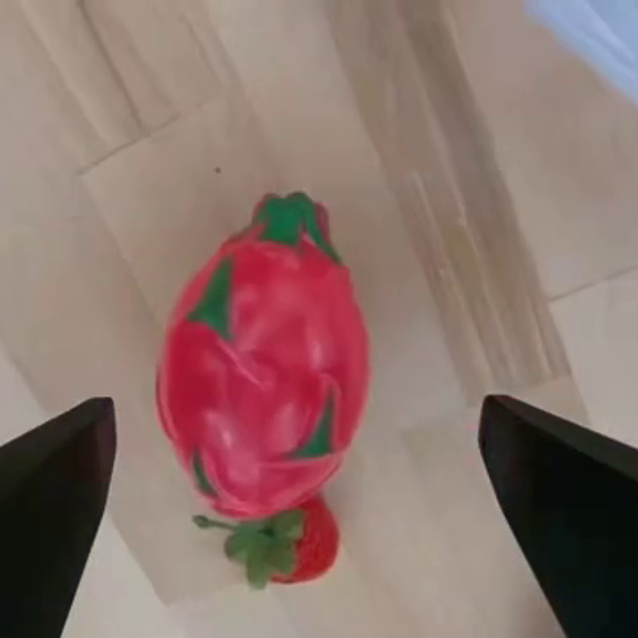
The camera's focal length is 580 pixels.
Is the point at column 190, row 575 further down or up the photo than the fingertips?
Down.
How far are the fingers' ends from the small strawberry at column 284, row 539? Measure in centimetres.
~6cm.
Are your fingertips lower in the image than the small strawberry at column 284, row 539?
No.
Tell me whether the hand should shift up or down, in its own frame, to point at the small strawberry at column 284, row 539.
Down.
